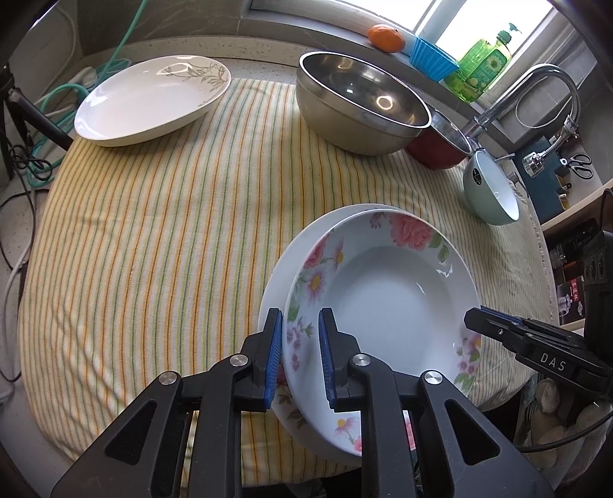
What's the depth of the spot at pixel 373,63 in this frame? Answer in a sentence.

Looking through the camera, the spot at pixel 373,63 is about 0.33 meters away.

What's the depth of the striped cloth at 161,245 in this frame? Answer in a sentence.

Looking through the camera, the striped cloth at 161,245 is about 0.15 meters away.

What's the depth of the plain white plate at 276,284 in this frame? Answer in a sentence.

Looking through the camera, the plain white plate at 276,284 is about 0.13 meters away.

What's the depth of the flowered plate at 387,303 in this frame? Answer in a sentence.

Looking through the camera, the flowered plate at 387,303 is about 0.17 meters away.

What's the depth of the spot at pixel 476,363 in this frame? Answer in a sentence.

Looking through the camera, the spot at pixel 476,363 is about 0.14 meters away.

What's the depth of the spot at pixel 292,189 in this frame? Answer in a sentence.

Looking through the camera, the spot at pixel 292,189 is about 0.19 meters away.

the depth at the spot at pixel 229,177? Answer in a sentence.

Relative to the camera, the spot at pixel 229,177 sits at a depth of 0.18 meters.

Who's farther from the camera here, the spot at pixel 218,136 or the spot at pixel 199,210? Answer in a sentence.

Of the pair the spot at pixel 218,136 and the spot at pixel 199,210, the one farther out is the spot at pixel 218,136.

